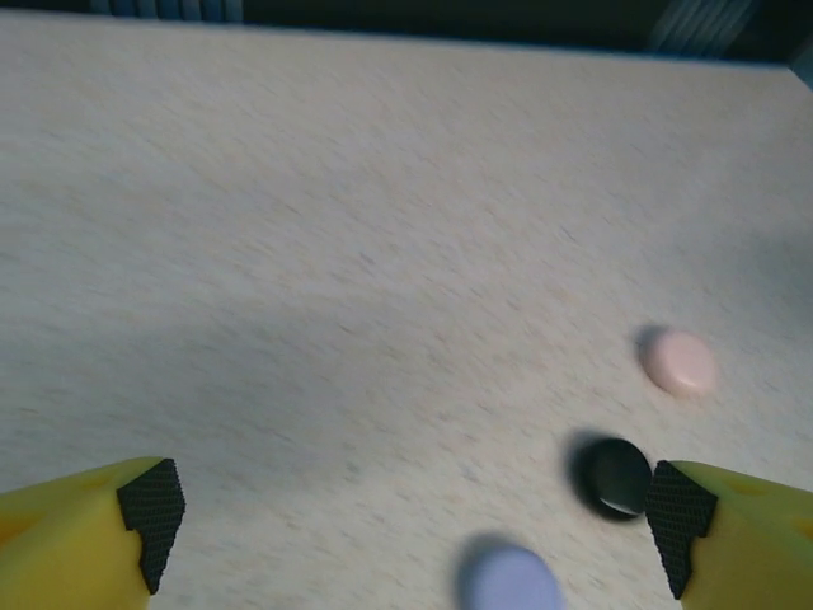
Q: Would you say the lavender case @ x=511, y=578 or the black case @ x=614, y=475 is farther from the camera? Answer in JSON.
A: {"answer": "black case"}
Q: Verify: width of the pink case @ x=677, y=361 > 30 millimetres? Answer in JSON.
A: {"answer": true}
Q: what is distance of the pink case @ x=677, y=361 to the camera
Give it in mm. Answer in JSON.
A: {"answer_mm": 331}
